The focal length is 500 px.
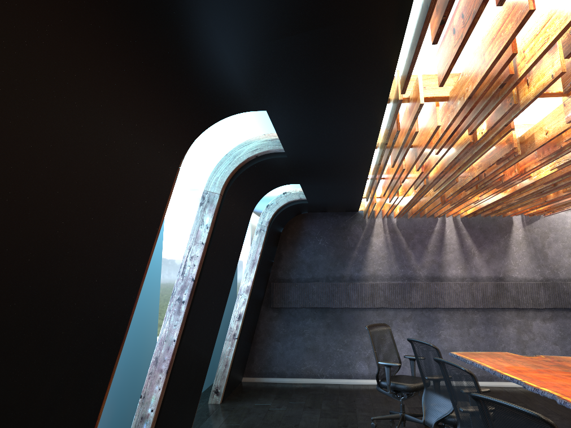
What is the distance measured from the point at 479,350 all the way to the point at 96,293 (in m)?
7.99

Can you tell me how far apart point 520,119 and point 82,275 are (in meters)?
4.90

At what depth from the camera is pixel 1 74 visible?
171 centimetres

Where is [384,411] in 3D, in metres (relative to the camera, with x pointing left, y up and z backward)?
(-1.42, -2.77, -7.55)

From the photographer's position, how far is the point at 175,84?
2.81m

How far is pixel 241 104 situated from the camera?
11.3 feet

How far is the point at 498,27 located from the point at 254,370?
27.4ft

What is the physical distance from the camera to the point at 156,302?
21.6 feet

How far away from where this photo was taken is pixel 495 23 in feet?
7.80

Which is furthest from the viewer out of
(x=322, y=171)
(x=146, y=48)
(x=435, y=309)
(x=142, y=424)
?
(x=435, y=309)

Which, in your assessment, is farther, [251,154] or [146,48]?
[251,154]

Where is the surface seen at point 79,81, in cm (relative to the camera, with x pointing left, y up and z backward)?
(92, 59, -215)

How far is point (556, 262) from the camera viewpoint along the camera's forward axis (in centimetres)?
924

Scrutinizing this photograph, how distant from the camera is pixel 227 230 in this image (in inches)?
218

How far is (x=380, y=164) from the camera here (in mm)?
5286

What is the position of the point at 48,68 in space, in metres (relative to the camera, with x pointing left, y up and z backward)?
(0.96, 0.58, -1.94)

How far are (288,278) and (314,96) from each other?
22.2 ft

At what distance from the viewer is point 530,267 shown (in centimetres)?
928

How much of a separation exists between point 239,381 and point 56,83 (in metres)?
8.12

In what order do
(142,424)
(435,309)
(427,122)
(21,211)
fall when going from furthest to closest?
(435,309)
(142,424)
(427,122)
(21,211)

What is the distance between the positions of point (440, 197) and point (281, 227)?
3.24 m

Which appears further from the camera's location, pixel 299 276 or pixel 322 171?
pixel 299 276

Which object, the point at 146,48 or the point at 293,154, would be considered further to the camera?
the point at 293,154
